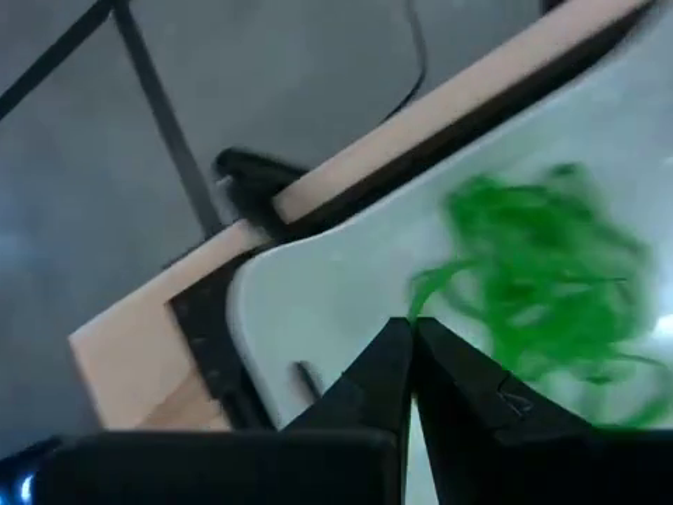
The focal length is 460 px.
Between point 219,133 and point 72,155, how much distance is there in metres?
0.597

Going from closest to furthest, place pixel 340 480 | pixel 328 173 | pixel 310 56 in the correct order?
pixel 340 480 < pixel 328 173 < pixel 310 56

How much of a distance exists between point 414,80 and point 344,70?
18.6 cm

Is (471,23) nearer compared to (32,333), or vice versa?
(471,23)

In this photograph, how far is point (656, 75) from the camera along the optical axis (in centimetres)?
17.4

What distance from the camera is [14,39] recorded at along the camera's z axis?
165.0cm

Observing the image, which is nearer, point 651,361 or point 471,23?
point 651,361

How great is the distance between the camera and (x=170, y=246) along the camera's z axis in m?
1.390

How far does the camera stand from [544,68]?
0.191 m

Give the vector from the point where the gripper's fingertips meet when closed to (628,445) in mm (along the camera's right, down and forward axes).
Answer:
(4, -5, -76)

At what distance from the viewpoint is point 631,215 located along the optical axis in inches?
7.17

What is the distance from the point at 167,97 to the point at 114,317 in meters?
1.228

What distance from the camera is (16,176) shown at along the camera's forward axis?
66.42 inches

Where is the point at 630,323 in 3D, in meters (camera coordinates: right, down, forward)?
(0.125, 0.030, 0.183)

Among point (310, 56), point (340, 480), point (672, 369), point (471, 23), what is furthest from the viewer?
point (310, 56)

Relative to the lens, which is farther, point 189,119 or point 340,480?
point 189,119

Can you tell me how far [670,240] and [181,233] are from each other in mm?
1332

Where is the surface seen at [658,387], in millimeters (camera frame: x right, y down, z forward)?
(136, 57, 180)

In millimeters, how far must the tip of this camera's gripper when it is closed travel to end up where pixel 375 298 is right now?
123

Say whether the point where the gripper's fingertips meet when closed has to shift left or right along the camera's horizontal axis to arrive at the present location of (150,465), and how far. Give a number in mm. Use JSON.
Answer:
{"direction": "left", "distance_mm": 33}

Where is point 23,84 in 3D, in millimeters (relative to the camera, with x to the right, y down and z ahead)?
(-1075, -577, 1643)

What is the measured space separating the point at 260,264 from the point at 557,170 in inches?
5.26

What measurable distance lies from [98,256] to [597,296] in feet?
5.244

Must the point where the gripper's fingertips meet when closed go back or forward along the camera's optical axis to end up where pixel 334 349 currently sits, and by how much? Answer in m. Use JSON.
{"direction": "forward", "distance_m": 0.106}

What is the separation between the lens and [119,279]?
1.484 m

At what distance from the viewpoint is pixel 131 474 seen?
0.036 m

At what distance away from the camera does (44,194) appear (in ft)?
5.328
